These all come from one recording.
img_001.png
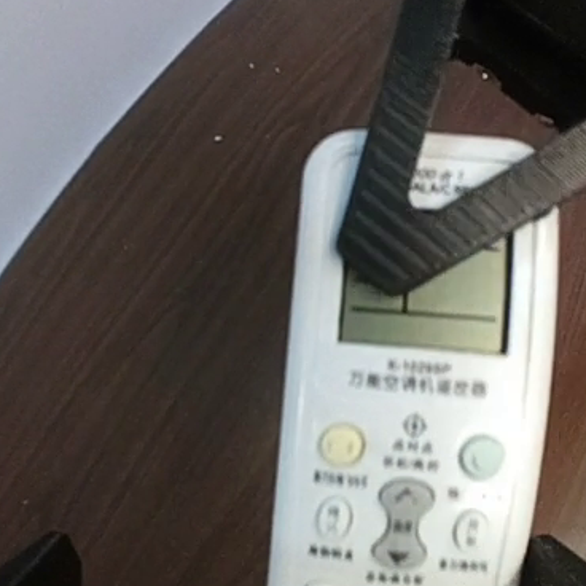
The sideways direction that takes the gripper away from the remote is left.
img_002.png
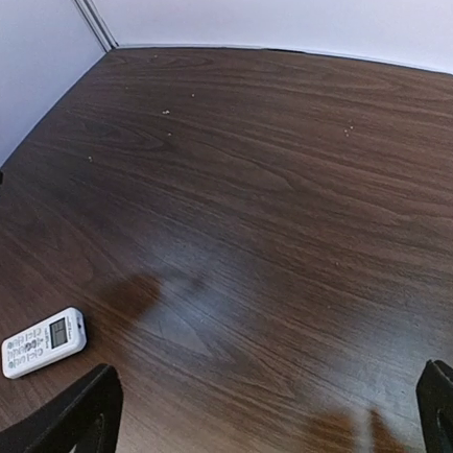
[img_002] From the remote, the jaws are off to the right as seen in the photo.
